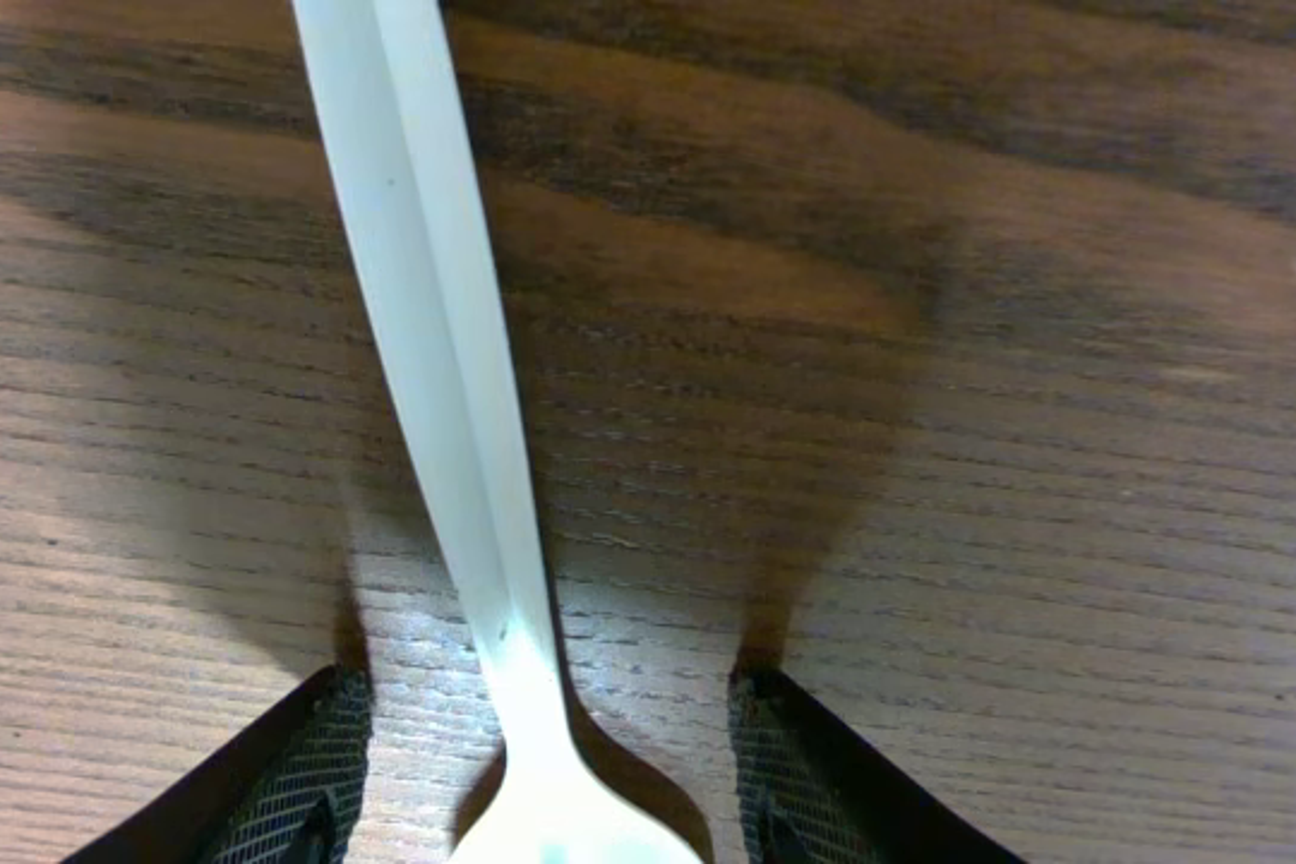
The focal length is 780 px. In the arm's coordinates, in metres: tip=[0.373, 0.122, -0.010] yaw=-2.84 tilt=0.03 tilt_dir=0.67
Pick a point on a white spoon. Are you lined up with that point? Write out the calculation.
White spoon: pixel (378, 51)
Spot straight below the gripper: (532, 708)
Offset right in the picture ≈ -0.013 m
Offset up in the picture ≈ 0.072 m
Picture right, in the arm's axes = (cos(yaw), sin(yaw)) = (cos(-2.84), sin(-2.84)) = (-0.955, -0.297)
Picture up, in the arm's axes = (-sin(yaw), cos(yaw)) = (0.297, -0.955)
Move = offset right × picture right + offset up × picture up = -0.013 × (-0.955, -0.297) + 0.072 × (0.297, -0.955) = (0.034, -0.065) m
Goal = tip + move = (0.373, 0.122) + (0.034, -0.065) = (0.407, 0.057) m
Length of the move = √(0.034² + (-0.065)²) = 0.073 m
Lined up (within 0.02 m)? 0.073 ≥ 0.02, so no
